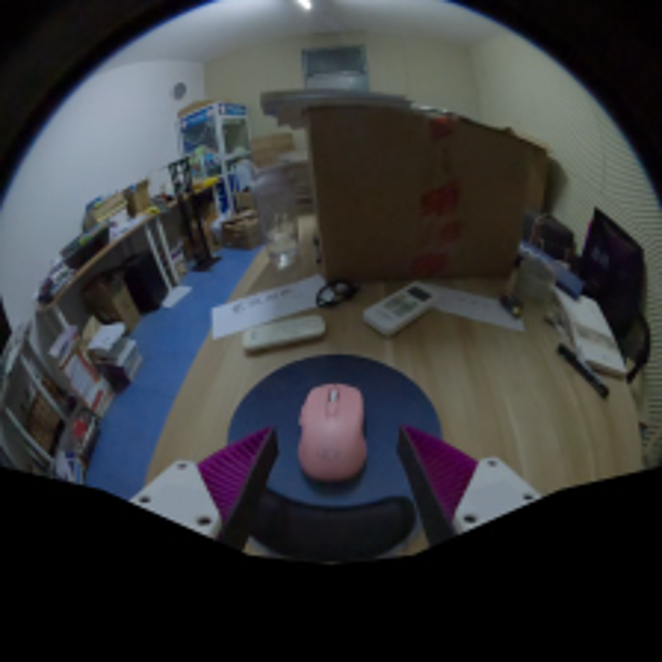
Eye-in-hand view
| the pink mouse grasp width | 5.3 centimetres |
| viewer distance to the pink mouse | 20.6 centimetres |
